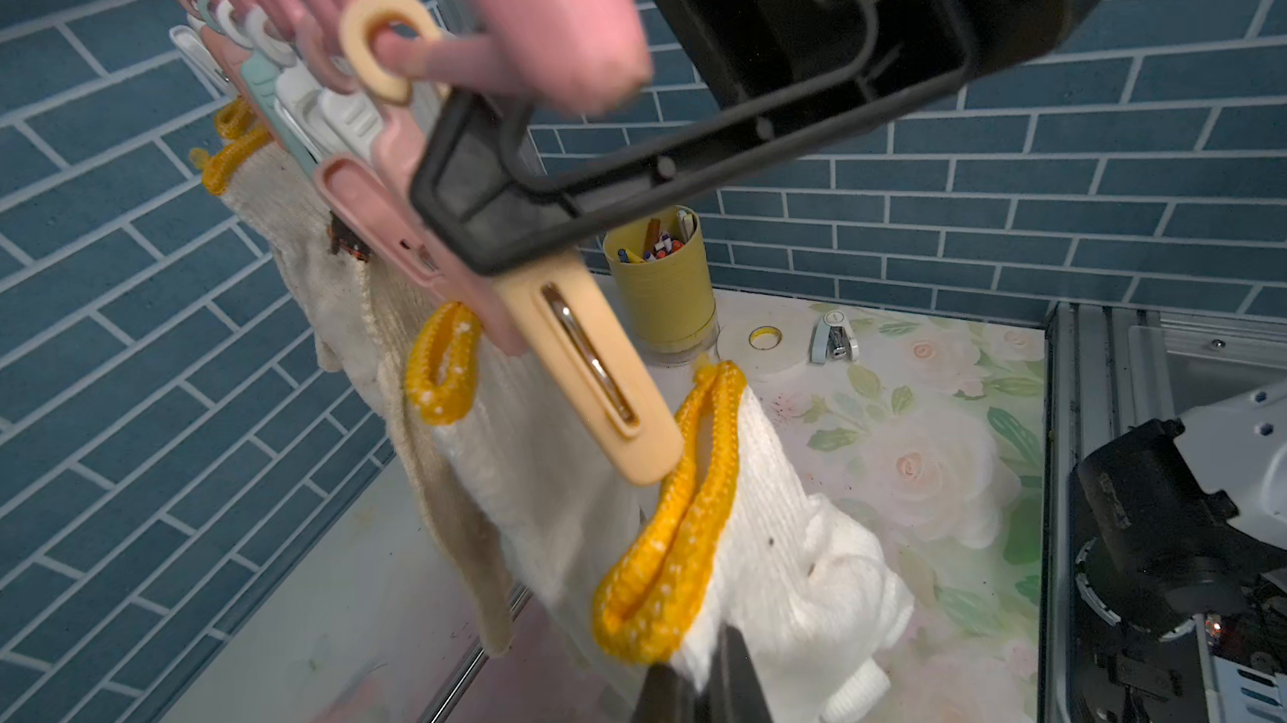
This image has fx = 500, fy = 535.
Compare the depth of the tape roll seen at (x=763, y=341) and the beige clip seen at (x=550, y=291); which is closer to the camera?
The beige clip

